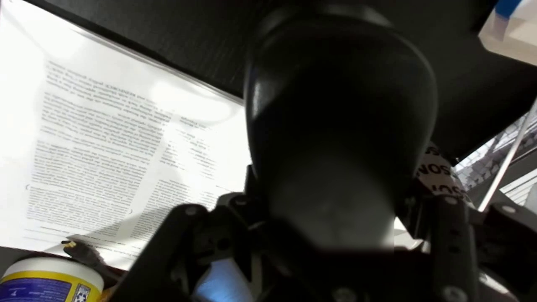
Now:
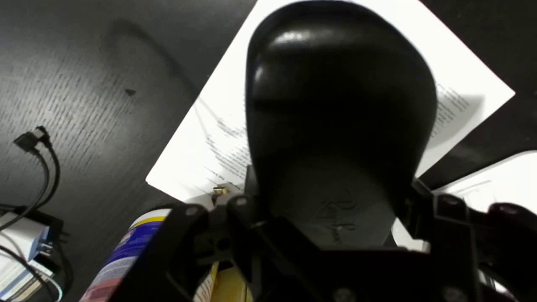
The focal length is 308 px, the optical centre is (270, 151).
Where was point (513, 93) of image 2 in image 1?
hidden
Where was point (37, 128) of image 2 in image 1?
out of view
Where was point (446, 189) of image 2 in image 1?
hidden
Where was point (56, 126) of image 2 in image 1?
out of view
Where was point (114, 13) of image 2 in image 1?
out of view
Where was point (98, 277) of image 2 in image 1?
out of view
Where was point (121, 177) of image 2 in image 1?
out of view
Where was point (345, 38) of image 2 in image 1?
moved
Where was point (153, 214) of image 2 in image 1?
[19, 266]
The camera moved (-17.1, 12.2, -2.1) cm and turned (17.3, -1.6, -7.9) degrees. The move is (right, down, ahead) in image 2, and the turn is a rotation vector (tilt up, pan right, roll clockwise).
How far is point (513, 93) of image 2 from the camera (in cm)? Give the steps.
In image 1: hidden, so can't triangulate
Depth by eye ≈ 27.4 cm
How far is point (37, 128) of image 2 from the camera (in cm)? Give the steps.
In image 1: out of view, so can't triangulate
Depth by eye ≈ 30.1 cm
